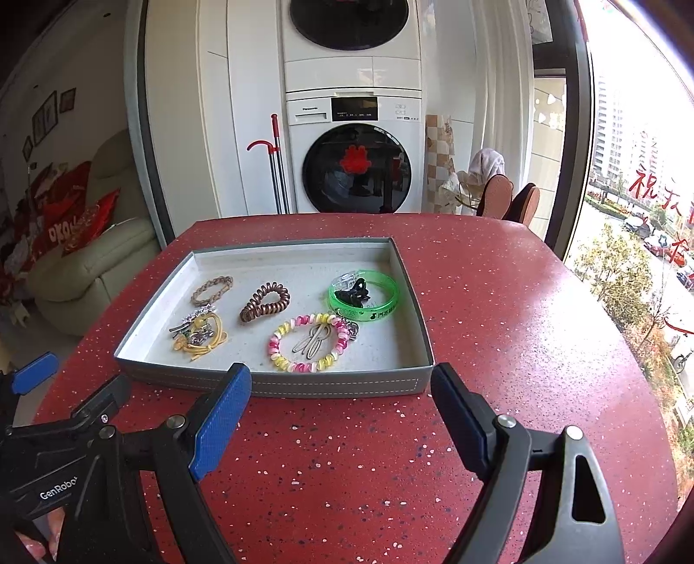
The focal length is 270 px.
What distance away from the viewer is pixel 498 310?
268 millimetres

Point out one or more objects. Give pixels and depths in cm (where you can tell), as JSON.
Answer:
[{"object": "grey tray", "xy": [330, 384], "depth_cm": 18.4}, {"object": "brown coil tie", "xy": [264, 301]}, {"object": "pink-yellow coil ring", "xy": [308, 342]}, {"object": "red table", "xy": [512, 313], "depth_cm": 26.3}, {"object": "black clip", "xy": [352, 292], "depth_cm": 27.3}, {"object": "green bangle", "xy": [381, 303]}]

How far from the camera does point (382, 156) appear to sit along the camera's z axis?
104.9cm

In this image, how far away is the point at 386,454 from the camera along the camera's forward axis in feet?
0.523

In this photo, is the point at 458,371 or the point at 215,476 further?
the point at 458,371

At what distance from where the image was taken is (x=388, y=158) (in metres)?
1.054

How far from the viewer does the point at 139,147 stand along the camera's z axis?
743mm

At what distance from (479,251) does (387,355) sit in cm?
26.6

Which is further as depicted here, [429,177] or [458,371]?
[429,177]

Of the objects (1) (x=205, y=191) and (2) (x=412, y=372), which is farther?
(1) (x=205, y=191)

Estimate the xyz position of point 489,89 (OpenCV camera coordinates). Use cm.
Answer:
(61.7, -85.1, 71.6)

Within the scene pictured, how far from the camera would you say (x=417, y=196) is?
1174 millimetres

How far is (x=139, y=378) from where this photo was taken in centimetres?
19.9

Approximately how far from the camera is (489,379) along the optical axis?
200 millimetres

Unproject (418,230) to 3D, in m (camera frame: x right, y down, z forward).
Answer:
(0.138, -0.116, 0.443)

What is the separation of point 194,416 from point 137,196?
4.809 feet

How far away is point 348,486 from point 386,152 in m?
1.187

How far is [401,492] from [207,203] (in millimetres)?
1086
